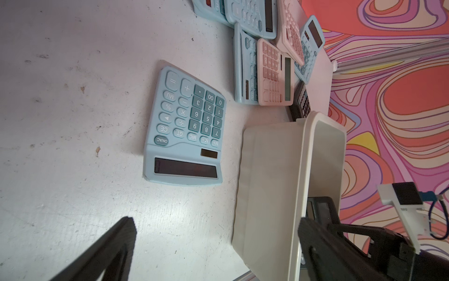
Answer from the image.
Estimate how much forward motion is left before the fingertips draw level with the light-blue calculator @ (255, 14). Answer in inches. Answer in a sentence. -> Looking down the gripper's axis, the fingertips are behind the light-blue calculator @ (255, 14) by 11.6 in.
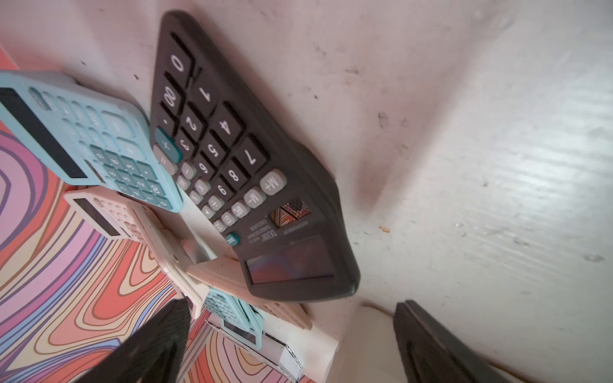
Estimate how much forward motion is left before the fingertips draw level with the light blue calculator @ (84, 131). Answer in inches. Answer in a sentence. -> Looking down the gripper's axis, the fingertips are behind the light blue calculator @ (84, 131) by 4.9 in.
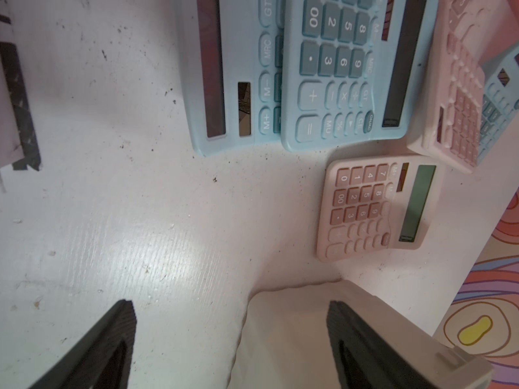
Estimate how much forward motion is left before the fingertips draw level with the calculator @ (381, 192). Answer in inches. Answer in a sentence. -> Looking down the gripper's axis, the fingertips are behind the calculator @ (381, 192) by 6.2 in.
